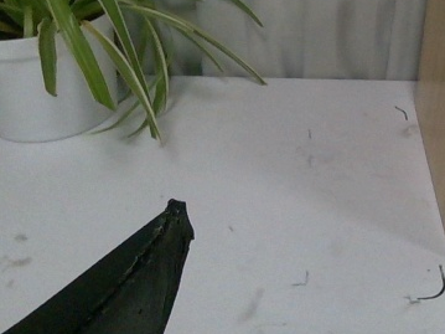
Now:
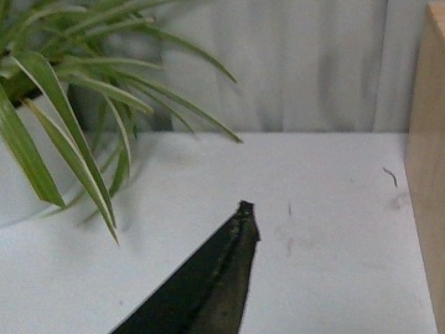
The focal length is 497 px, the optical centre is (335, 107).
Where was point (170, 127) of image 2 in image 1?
[200, 72]
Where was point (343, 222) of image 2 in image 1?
[359, 146]
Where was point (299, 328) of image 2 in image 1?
[319, 220]
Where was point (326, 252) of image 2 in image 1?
[343, 167]
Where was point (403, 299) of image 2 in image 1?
[412, 202]
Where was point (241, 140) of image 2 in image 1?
[265, 83]
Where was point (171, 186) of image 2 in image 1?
[203, 116]
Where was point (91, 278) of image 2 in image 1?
[135, 180]
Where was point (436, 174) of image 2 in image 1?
[443, 87]
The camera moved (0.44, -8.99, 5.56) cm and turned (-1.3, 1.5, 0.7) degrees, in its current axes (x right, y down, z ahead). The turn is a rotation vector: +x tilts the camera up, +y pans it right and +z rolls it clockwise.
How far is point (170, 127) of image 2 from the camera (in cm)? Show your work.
In image 1: (200, 72)
Lens distortion: small
With the camera's turn undone = (200, 72) rotated by (1.3, -1.5, -0.7) degrees = (185, 62)
Disparity in y = 62 - 127 = -65 px
Pixels from centre = 62 - 107 = -45 px
Depth = (focal length × move down - pixels from centre × move ahead) / disparity = (497 × (-8.99) - (-45) × 5.56) / (-65) = (-4468.03 - (-250.2)) / (-65) = -4217.83 / (-65) = 64.9 cm
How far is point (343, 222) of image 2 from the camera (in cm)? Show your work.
In image 1: (359, 146)
Lens distortion: small
With the camera's turn undone = (359, 146) rotated by (1.3, -1.5, -0.7) degrees = (346, 134)
Disparity in y = 134 - 222 = -88 px
Pixels from centre = 134 - 107 = 27 px
Depth = (focal length × move down - pixels from centre × move ahead) / disparity = (497 × (-8.99) - 27 × 5.56) / (-88) = (-4468.03 - 150.12) / (-88) = -4618.15 / (-88) = 52.5 cm
